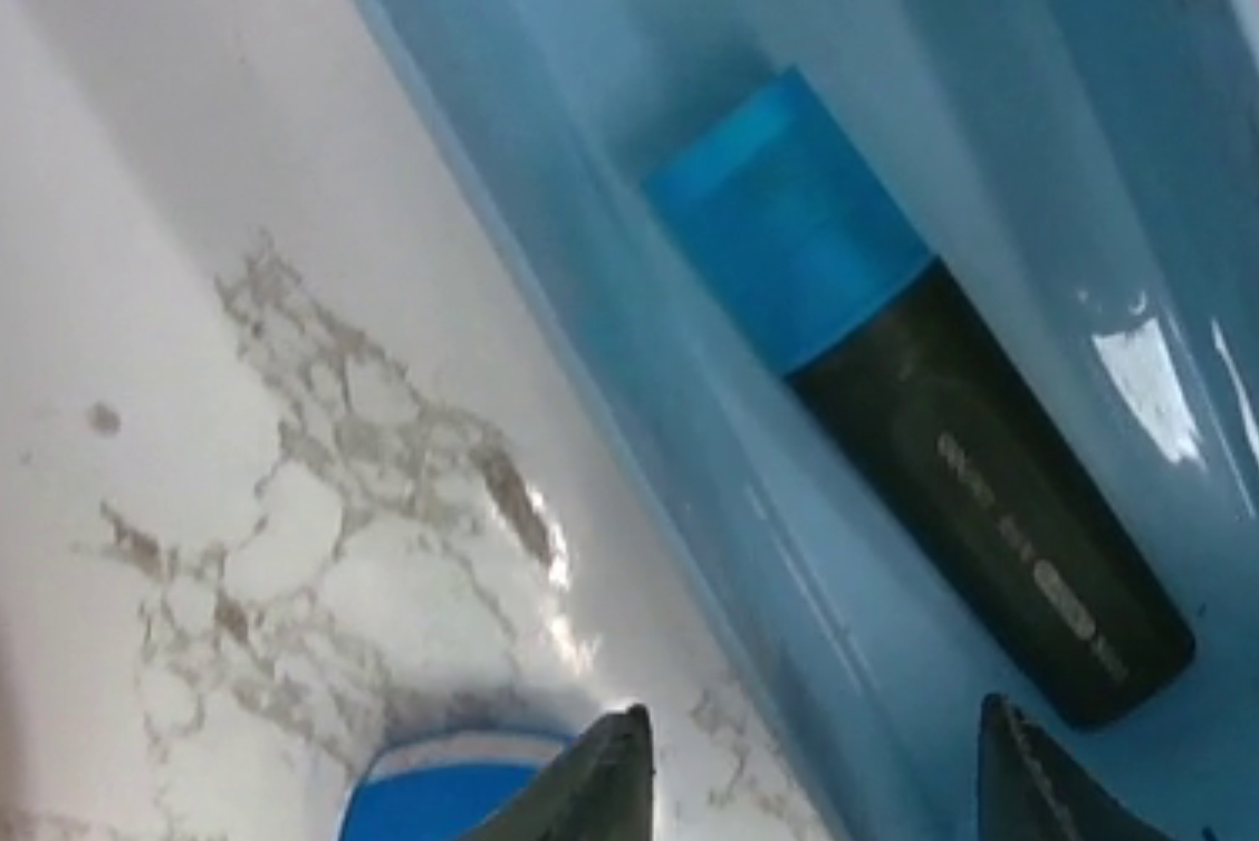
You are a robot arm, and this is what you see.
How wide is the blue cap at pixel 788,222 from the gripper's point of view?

2.7 cm.

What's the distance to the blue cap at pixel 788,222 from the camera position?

17.5 cm.

